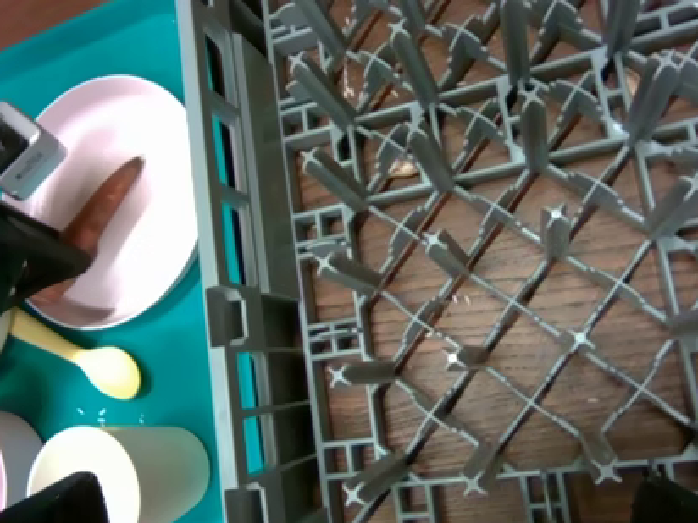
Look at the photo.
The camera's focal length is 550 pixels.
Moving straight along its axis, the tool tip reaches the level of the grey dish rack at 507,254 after 22.6 centimetres.
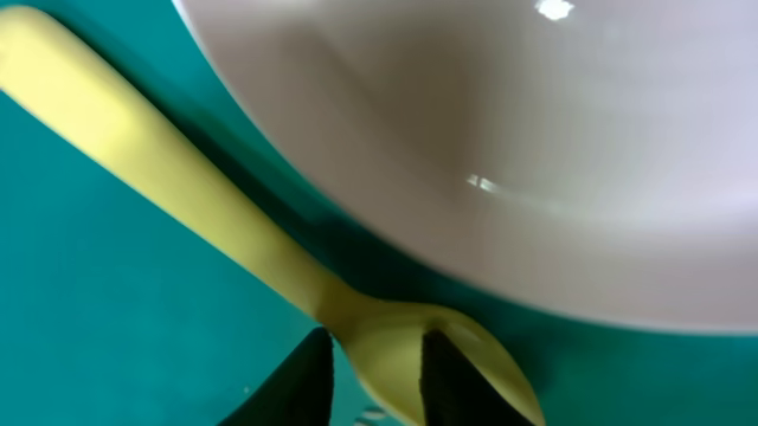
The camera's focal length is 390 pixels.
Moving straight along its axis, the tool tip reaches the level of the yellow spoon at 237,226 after 1.2 centimetres.
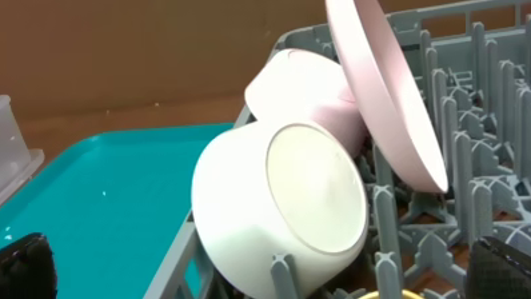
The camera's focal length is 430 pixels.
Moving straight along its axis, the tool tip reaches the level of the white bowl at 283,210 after 11.6 centimetres.
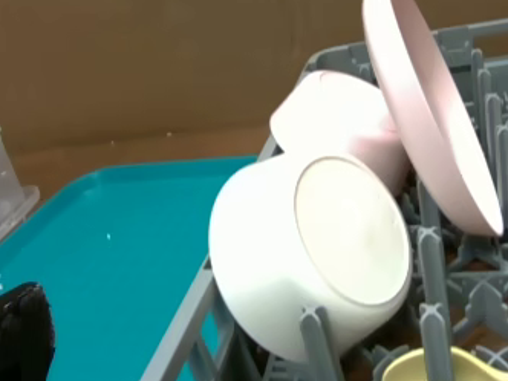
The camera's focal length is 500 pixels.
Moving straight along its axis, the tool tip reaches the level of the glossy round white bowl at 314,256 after 11.5 centimetres.
